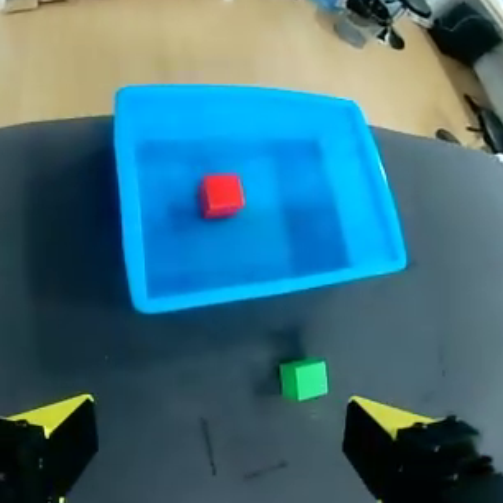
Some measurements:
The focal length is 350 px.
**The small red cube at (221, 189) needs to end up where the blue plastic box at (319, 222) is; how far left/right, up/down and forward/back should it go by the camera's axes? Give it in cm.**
right 9.7 cm; down 1.6 cm; forward 5.8 cm

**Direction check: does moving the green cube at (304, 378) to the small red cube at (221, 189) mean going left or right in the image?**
left

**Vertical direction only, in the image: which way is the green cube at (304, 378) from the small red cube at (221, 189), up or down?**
down

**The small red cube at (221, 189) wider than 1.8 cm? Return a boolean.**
true

